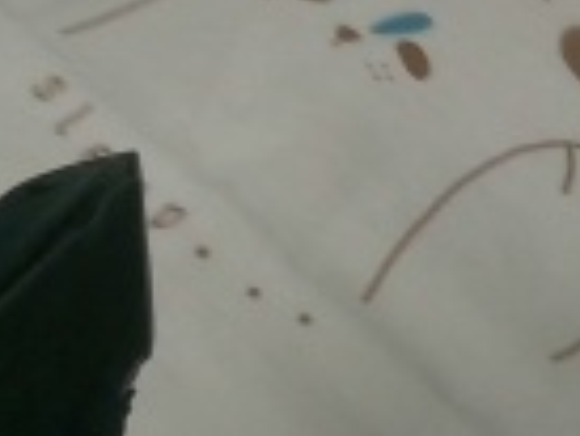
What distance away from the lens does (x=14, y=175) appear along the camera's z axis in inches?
9.18

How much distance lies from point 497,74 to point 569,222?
48 millimetres

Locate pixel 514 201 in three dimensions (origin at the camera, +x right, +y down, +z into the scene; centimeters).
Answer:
(5.2, -0.4, 20.9)

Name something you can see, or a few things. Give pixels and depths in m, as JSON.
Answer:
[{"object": "fabric", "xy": [395, 196], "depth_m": 0.214}]

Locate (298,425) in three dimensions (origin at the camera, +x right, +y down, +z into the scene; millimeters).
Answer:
(3, 41, 187)

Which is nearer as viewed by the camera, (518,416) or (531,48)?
(518,416)

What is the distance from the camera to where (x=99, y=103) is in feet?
0.80

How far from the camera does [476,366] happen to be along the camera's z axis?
0.19 metres

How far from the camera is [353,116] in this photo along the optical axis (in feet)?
0.75

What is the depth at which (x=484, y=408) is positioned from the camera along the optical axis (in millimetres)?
183

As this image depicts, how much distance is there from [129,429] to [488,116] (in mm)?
109

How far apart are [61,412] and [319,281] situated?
12.7cm

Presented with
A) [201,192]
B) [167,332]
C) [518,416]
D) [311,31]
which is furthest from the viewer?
[311,31]

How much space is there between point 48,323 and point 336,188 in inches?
5.69

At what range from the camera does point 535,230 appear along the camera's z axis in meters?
0.20

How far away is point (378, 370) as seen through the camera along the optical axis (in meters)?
0.19

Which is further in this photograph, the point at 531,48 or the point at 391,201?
the point at 531,48

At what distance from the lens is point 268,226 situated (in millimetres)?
214
